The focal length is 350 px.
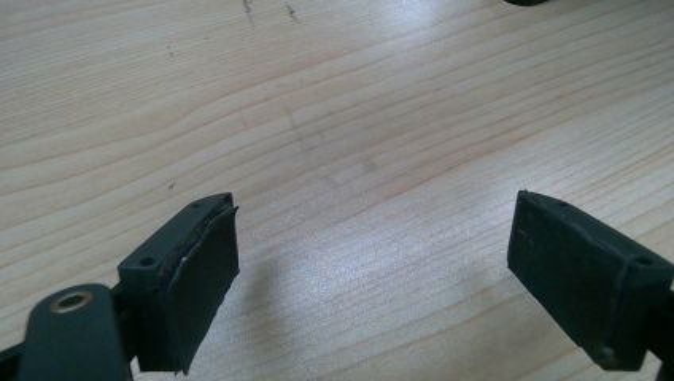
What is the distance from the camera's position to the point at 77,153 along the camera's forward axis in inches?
5.65

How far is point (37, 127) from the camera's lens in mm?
150

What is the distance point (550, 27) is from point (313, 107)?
0.411 feet

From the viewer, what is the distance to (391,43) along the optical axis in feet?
0.55

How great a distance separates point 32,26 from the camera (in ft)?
0.60

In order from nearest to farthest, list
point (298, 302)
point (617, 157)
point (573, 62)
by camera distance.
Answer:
point (298, 302) < point (617, 157) < point (573, 62)

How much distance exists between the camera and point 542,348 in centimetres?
10.3

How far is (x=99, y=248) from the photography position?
123 millimetres

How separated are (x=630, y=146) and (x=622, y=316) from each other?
0.11 meters

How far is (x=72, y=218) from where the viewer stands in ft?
0.42

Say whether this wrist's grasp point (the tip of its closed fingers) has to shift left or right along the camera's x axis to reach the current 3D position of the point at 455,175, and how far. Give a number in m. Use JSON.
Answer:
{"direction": "right", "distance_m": 0.036}

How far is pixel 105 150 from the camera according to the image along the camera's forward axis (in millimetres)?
144

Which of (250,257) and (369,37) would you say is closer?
(250,257)

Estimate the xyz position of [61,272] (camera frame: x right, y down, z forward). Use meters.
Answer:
(-0.096, 0.028, 0.119)

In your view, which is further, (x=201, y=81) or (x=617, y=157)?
(x=201, y=81)

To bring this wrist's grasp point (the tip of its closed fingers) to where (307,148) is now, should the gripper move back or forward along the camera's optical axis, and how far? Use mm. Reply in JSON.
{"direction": "forward", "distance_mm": 27}

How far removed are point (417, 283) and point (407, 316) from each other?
1.1cm

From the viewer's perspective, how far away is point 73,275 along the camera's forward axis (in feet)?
0.39

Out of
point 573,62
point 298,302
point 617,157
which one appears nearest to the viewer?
point 298,302

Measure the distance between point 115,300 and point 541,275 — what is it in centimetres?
9.2

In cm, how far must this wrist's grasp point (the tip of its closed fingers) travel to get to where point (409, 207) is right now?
2.1

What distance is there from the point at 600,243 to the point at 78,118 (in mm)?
191

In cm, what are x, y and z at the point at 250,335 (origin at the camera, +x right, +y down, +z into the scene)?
(-2.7, 4.6, 10.8)

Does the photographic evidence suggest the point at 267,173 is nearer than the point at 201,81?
Yes

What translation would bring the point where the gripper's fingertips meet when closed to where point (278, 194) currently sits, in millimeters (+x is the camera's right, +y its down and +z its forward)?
(-32, -6, 18)

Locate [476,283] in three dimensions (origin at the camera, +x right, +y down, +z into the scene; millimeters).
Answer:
(46, 30, 113)

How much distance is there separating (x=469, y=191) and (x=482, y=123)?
0.111 ft
